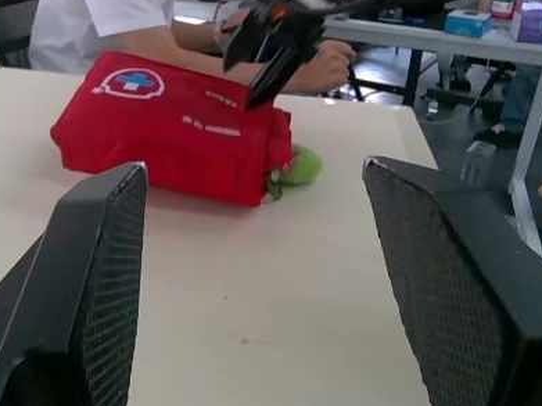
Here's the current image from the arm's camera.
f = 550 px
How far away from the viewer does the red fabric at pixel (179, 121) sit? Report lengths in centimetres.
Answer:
43.9
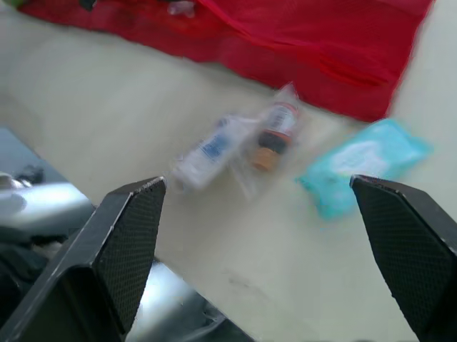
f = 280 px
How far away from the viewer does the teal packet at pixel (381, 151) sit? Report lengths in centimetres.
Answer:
18.4
